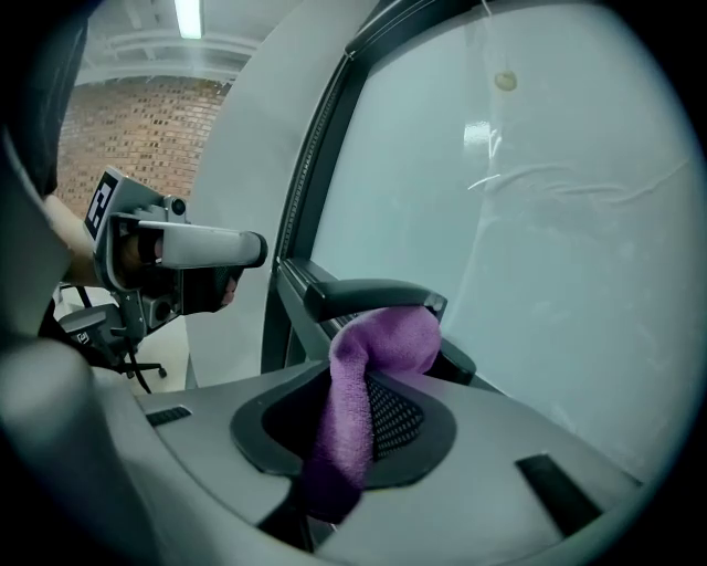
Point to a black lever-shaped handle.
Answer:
(370, 297)

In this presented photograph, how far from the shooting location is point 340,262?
0.346 m

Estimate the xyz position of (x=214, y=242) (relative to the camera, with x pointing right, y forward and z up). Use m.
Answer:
(-0.094, 0.091, 0.026)

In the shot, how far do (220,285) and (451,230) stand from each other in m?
0.241

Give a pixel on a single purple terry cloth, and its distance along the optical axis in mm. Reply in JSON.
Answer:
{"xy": [359, 410], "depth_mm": 84}

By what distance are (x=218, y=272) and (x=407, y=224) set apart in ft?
0.742

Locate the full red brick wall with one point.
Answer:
[145,134]

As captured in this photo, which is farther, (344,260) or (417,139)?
(344,260)

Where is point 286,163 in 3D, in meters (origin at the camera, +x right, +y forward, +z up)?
(-0.203, 0.420, 0.355)

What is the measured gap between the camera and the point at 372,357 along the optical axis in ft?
0.330

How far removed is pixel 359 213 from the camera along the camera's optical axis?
0.309 metres

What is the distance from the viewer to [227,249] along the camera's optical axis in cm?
9.7

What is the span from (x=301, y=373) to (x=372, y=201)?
283 millimetres

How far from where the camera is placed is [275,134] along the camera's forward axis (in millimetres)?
368

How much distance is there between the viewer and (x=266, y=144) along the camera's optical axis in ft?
1.211

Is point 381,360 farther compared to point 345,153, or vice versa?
point 345,153

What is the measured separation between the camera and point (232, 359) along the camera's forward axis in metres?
0.567

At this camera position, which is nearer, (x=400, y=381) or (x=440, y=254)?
(x=400, y=381)

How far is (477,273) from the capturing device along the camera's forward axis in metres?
0.144

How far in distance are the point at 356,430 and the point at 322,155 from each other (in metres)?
0.536
